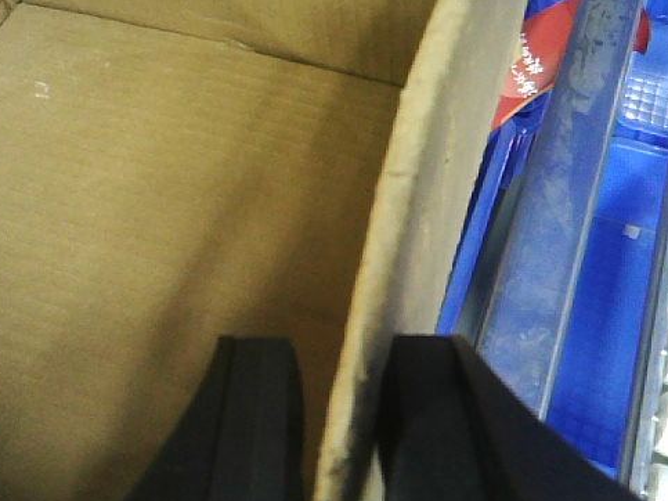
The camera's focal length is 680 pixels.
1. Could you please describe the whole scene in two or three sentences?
A close-up view looks down into a brown cardboard box, with two dark, blurry gripper fingers on either side of its wall. To the right are a greyish metal bar and bright blue plastic surfaces. Part of a red item with pale markings shows near the top right.
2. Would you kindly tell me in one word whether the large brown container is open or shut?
Open
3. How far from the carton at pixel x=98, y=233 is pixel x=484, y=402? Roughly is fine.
It's about 10 inches.
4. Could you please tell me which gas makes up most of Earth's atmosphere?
Nitrogen
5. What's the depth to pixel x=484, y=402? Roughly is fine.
I'd estimate 4 inches.
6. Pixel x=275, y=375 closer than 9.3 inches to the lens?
yes
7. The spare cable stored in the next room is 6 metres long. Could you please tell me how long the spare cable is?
6 metres
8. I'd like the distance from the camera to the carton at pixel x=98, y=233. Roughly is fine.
About 12 inches from the camera.
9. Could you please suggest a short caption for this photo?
Gripper at a cardboard box's edge
